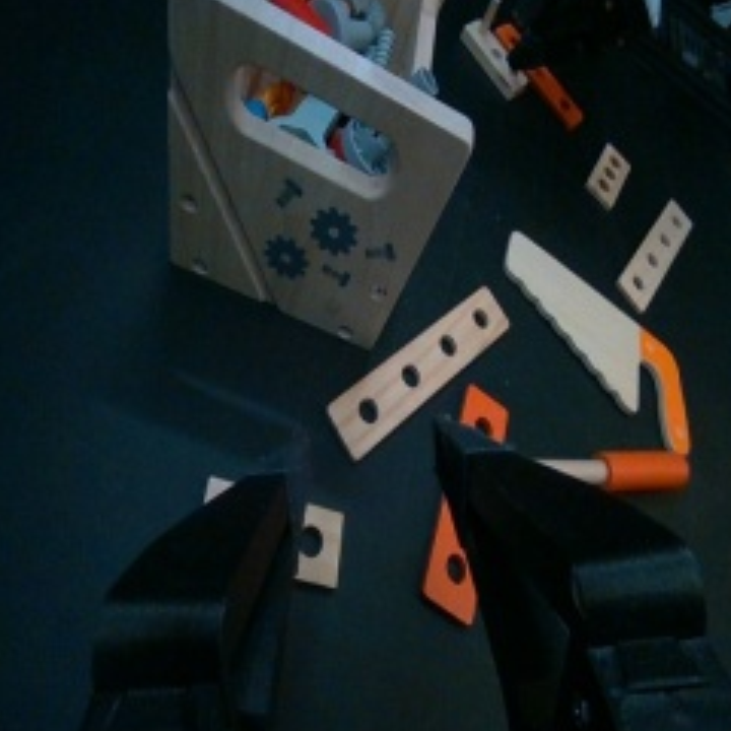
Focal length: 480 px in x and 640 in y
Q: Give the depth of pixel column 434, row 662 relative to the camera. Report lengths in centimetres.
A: 26.5 centimetres
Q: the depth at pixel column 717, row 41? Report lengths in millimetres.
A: 700 millimetres
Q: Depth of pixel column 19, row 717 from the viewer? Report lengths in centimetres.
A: 20.0 centimetres
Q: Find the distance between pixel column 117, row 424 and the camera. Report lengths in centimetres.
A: 25.2 centimetres
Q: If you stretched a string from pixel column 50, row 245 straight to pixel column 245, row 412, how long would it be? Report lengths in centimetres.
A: 13.3 centimetres
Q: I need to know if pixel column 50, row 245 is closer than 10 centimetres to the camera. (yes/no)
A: No
